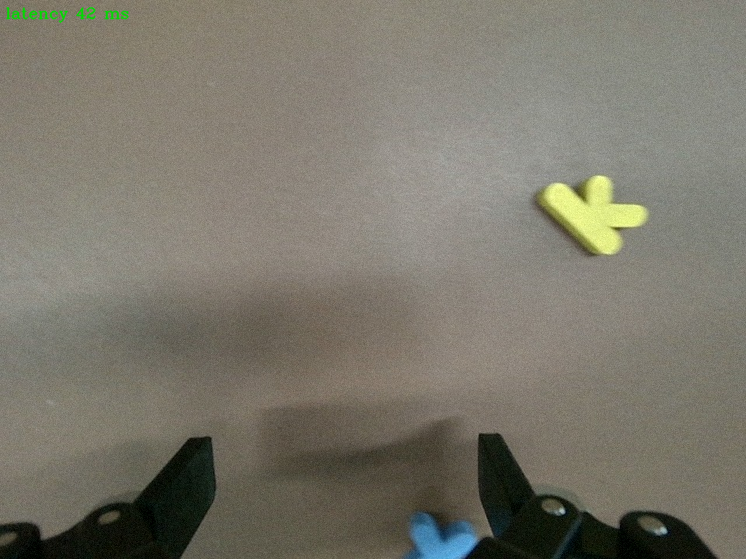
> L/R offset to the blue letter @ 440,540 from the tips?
Right: 35 mm.
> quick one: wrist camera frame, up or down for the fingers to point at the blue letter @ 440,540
Down.
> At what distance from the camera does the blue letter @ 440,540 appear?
About 166 mm.
